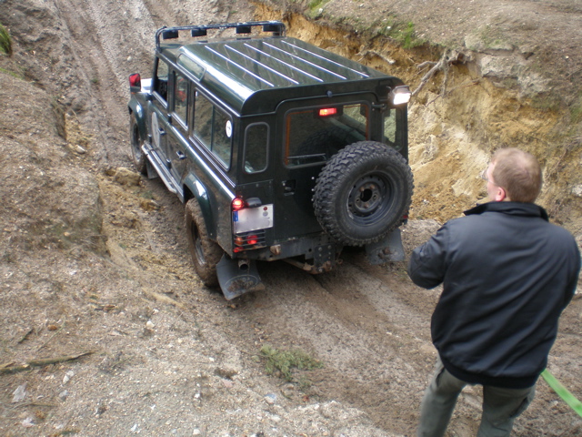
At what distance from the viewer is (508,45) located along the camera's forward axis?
6.13 m

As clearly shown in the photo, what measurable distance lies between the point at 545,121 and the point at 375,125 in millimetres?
2534

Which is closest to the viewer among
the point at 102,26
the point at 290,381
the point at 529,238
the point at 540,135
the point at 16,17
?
the point at 529,238

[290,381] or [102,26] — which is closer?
[290,381]

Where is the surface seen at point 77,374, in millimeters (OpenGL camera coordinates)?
(-1374, -1005, -3232)

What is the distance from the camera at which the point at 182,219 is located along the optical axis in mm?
6520

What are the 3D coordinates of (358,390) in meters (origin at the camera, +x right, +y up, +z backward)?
(0.51, -1.29, -3.78)

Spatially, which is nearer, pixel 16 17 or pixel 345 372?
pixel 345 372

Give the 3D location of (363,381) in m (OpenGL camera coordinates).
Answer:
(0.56, -1.26, -3.89)

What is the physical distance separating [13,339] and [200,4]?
473 inches

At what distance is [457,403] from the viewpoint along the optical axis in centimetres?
357

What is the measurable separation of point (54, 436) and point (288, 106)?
2792 mm

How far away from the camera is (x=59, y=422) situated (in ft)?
9.54

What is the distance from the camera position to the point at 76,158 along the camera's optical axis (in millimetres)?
6645

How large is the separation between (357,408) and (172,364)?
135 centimetres

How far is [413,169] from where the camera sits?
24.1 ft

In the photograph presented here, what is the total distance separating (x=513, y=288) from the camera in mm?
2215

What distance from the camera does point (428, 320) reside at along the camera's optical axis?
462 cm

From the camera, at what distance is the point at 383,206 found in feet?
14.4

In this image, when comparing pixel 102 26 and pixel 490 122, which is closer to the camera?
pixel 490 122

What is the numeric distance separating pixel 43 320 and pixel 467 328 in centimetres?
292

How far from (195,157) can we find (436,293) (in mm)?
2735

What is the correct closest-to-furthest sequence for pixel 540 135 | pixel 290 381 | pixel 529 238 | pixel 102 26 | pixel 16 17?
pixel 529 238 < pixel 290 381 < pixel 540 135 < pixel 16 17 < pixel 102 26
